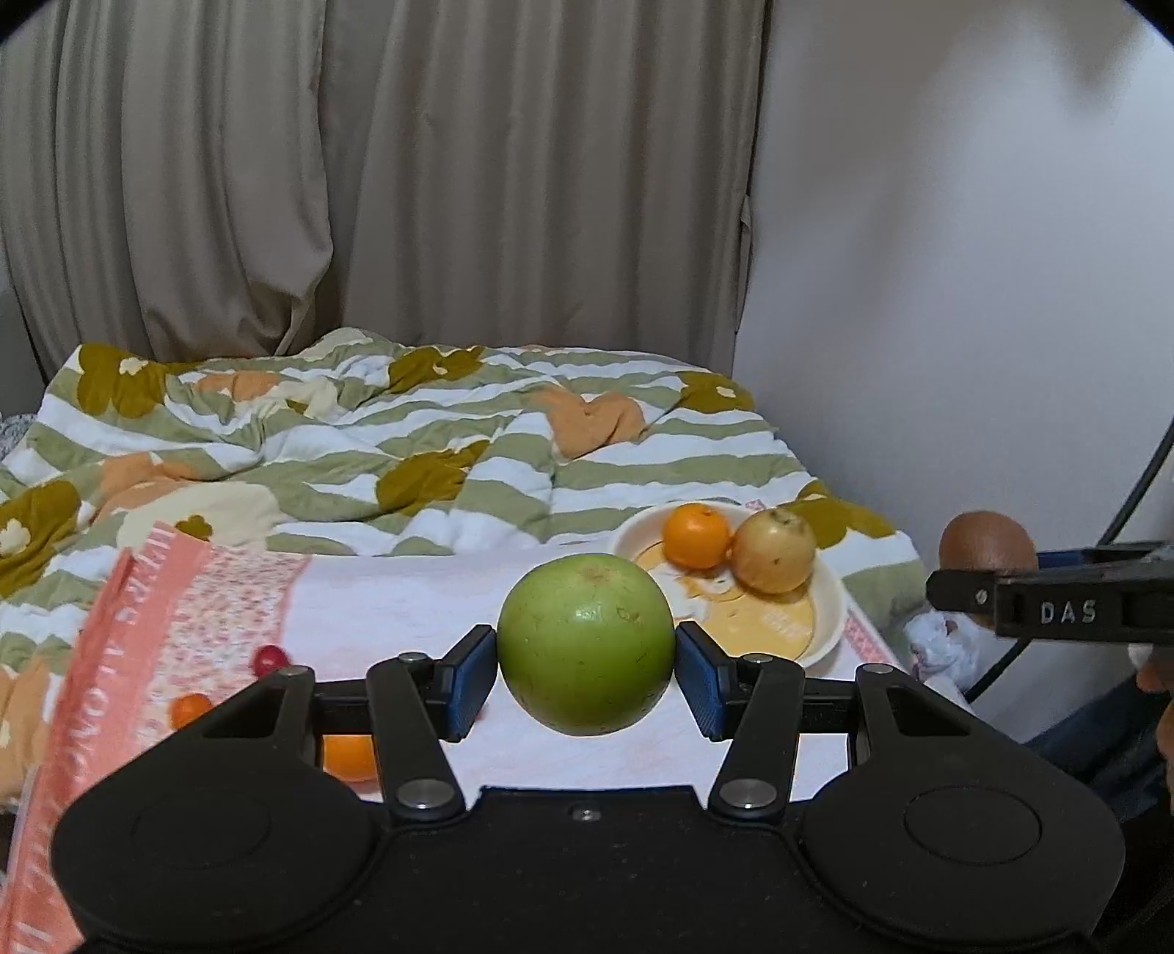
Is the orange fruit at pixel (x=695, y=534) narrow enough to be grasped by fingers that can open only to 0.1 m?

Yes

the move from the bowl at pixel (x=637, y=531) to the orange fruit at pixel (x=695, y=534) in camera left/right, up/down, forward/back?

0.046 m right / 0.002 m down / 0.022 m back

